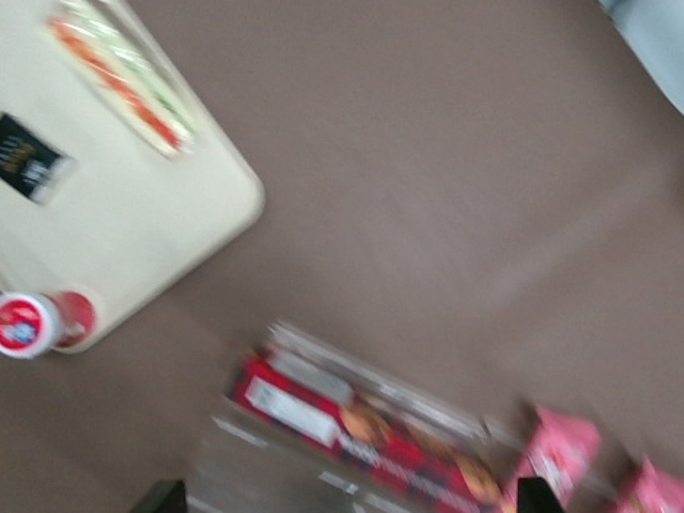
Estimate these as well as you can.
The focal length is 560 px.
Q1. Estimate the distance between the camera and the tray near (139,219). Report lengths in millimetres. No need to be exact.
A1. 574 mm

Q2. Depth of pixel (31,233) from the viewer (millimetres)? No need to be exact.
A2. 581 mm

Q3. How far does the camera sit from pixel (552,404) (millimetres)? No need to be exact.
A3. 544 mm

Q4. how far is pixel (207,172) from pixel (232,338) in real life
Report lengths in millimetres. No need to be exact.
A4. 166 mm

